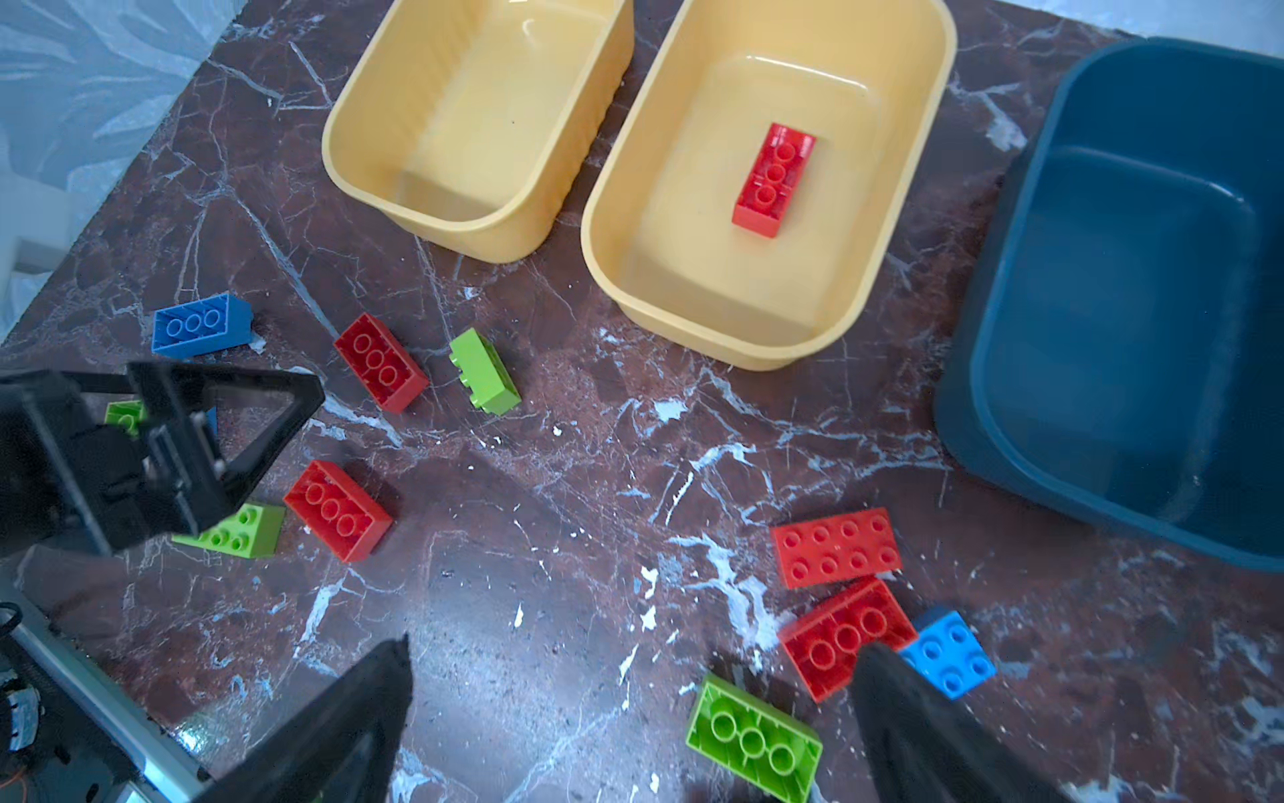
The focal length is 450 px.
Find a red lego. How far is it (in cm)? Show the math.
Pixel: (336, 508)
Endpoints: (301, 476), (374, 546)
Size in pixels = √((374 − 301)² + (546 − 476)²) = 101 px
Actual size ≈ 7.0 cm
Distance from the camera = focal length × actual size ÷ size in pixels = 450 × 7.0 ÷ 101 = 31.2 cm
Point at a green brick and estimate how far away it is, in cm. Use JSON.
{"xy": [742, 734], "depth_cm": 24.0}
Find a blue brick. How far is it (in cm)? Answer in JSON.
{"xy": [198, 327], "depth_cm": 34.3}
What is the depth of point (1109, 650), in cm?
24.5
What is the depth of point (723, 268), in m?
0.32
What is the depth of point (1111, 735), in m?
0.24
